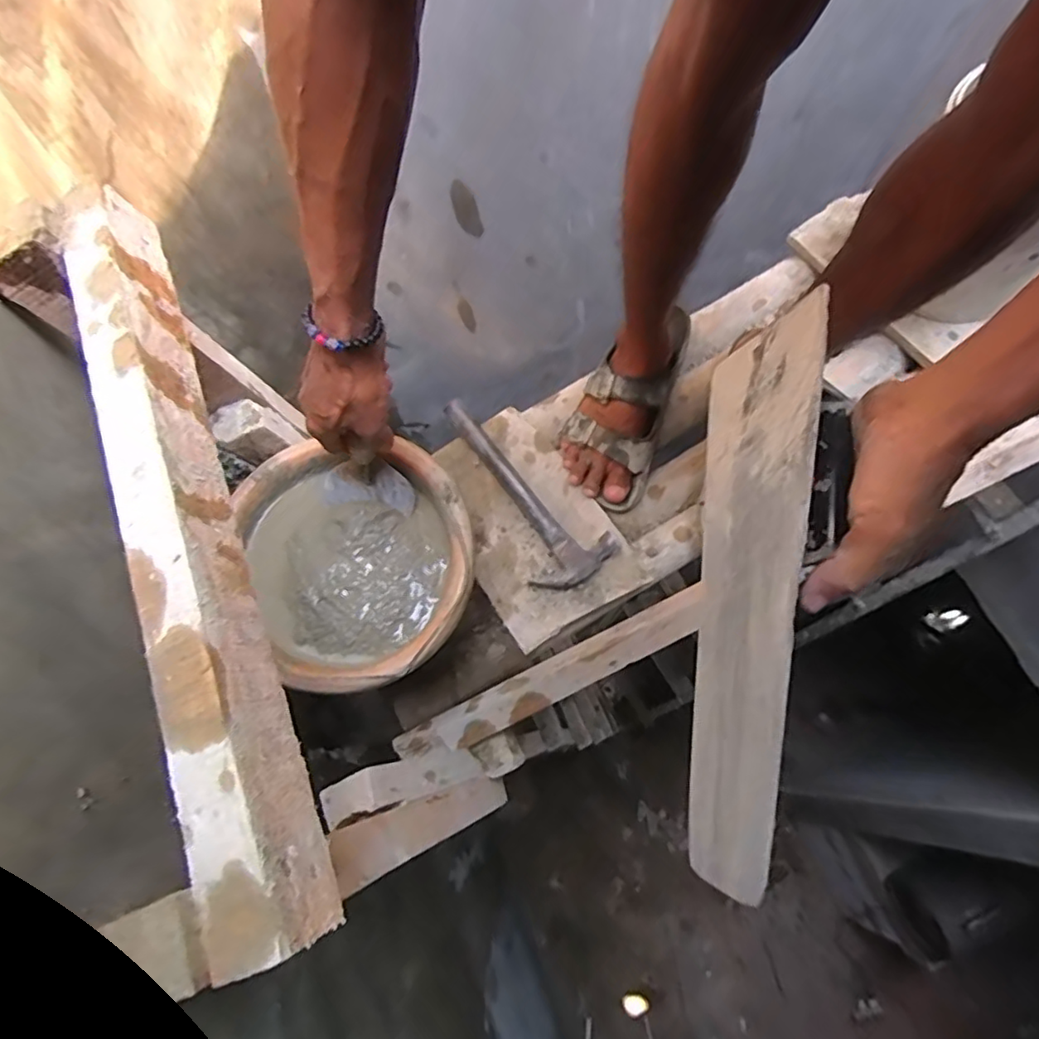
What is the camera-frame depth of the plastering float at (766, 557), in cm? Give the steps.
Opposite edges: (801, 299), (743, 905)
True size across the line of sight ≈ 33.1 cm
Apparent size = √((801 − 743)² + (905 − 299)²) = 609 px
Focal length ≈ 620 px
Distance = focal length × true size / apparent size = 620 × 33.1 / 609 = 33.7 cm
